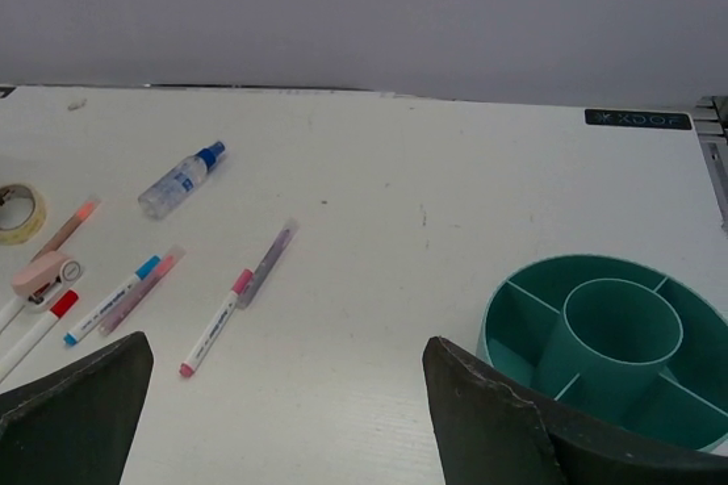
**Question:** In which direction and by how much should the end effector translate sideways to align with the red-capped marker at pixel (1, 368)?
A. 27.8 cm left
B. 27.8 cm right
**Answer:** A.

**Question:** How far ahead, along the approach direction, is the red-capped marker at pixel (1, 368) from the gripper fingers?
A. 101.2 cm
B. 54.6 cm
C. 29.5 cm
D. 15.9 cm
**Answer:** D.

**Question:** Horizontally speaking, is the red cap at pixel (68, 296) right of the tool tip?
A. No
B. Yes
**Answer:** A.

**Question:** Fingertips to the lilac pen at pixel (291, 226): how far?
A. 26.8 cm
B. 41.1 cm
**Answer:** B.

